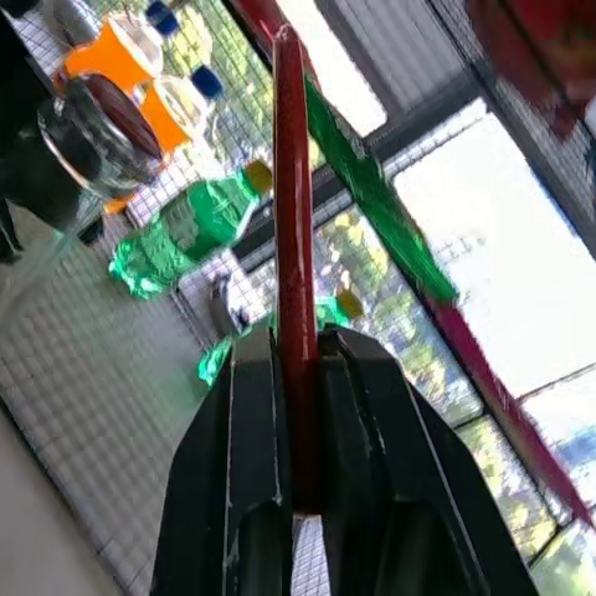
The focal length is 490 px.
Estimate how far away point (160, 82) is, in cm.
42.4
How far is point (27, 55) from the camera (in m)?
0.151
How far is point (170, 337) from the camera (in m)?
0.449
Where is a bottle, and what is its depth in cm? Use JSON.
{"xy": [206, 217], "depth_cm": 38.9}
